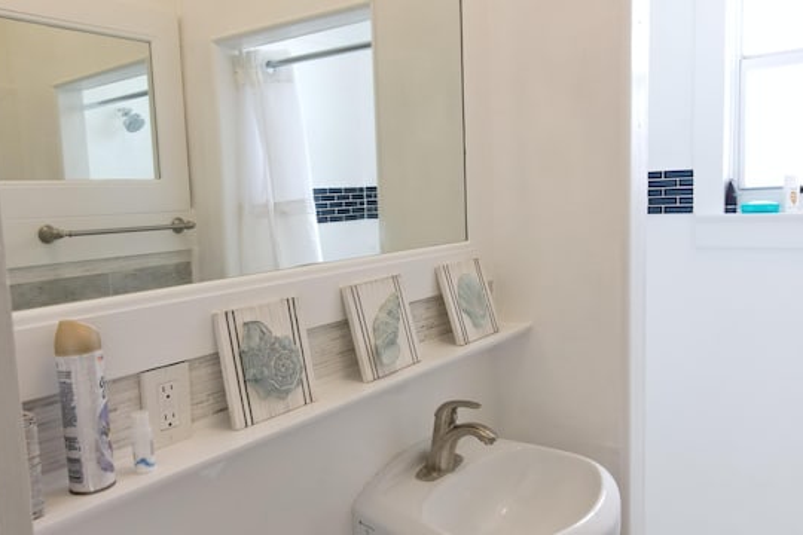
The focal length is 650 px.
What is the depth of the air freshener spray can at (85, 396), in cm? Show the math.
Endpoints: (73, 319), (91, 494)
Actual size ≈ 19.7 cm
Apparent size = √((91 − 73)² + (494 − 319)²) = 176 px
Distance = focal length × actual size / apparent size = 650 × 19.7 / 176 = 72.8 cm
